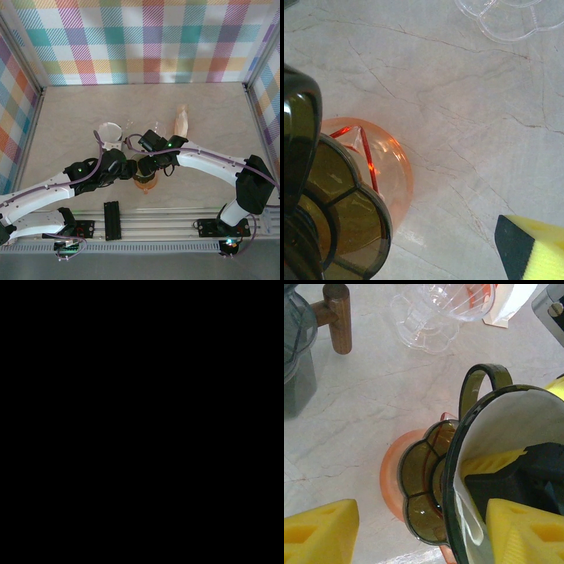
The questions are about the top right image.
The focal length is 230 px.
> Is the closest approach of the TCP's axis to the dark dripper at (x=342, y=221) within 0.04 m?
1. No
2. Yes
2
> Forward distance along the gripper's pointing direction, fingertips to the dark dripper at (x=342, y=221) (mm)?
5 mm.
